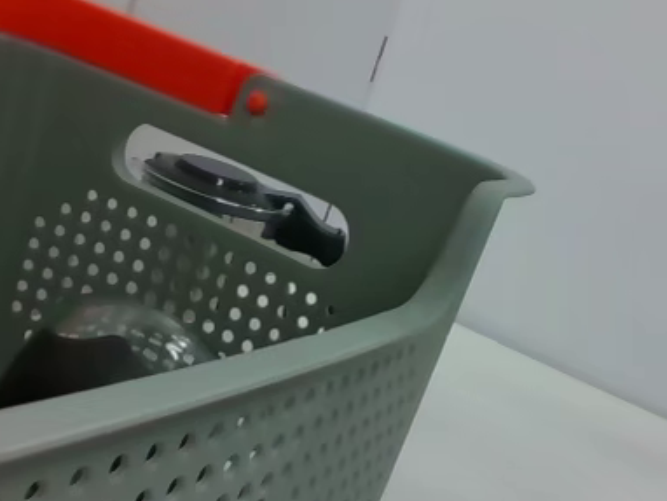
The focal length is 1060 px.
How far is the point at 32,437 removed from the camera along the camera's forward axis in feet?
0.505

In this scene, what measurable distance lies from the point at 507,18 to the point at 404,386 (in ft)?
2.076

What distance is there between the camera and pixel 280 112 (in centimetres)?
41.6

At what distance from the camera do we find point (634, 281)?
0.870 m

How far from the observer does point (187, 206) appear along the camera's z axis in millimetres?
444

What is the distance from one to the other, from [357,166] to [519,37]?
538mm

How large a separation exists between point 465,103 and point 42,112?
531 millimetres

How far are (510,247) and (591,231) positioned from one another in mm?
68

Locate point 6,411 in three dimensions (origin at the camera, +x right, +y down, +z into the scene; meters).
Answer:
(-0.049, 0.024, 0.158)

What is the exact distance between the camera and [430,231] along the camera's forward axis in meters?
0.383

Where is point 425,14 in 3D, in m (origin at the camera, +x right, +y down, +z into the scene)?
(0.079, -0.202, 0.933)

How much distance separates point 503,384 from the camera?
0.794 meters

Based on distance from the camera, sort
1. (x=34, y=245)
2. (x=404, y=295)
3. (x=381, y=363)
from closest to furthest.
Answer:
1. (x=381, y=363)
2. (x=404, y=295)
3. (x=34, y=245)

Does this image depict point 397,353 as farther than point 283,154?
No

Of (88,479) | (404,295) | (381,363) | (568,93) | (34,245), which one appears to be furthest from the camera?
(568,93)

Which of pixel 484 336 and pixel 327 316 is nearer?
pixel 327 316

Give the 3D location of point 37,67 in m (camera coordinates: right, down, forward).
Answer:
(-0.123, -0.076, 0.449)

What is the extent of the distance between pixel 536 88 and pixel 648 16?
0.330 ft

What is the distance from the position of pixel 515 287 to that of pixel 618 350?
10.0cm

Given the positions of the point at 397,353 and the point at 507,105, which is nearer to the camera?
the point at 397,353

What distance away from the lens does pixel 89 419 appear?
0.165 meters

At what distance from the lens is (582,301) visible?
88.9 centimetres

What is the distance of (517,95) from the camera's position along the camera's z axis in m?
0.903
